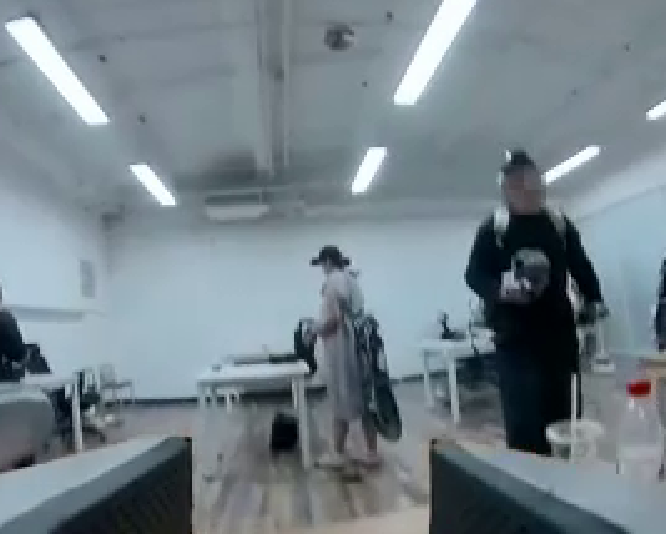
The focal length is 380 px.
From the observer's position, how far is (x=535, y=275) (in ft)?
4.888

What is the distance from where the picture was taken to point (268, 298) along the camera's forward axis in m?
6.140

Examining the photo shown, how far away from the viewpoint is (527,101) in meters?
4.624

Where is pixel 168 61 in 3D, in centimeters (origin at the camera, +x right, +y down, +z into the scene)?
(-150.2, -191.3, 303.2)

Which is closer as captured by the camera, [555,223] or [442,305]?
[555,223]

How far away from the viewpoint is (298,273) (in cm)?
625.5

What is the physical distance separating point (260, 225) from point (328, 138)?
6.332 feet

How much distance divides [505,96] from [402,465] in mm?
4475

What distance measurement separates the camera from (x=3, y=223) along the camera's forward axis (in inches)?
132.77

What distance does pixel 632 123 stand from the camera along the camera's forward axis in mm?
4949

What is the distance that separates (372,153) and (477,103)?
1.735 m

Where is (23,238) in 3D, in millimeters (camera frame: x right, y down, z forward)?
(-3730, -336, 3726)

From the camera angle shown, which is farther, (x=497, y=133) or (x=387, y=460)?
(x=497, y=133)

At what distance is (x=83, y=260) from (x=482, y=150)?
677.1 centimetres

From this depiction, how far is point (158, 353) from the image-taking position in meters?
5.764

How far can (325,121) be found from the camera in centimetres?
472.7

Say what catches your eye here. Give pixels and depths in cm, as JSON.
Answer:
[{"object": "bottle", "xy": [637, 430], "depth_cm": 42.8}]

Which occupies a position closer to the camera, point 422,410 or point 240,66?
point 240,66
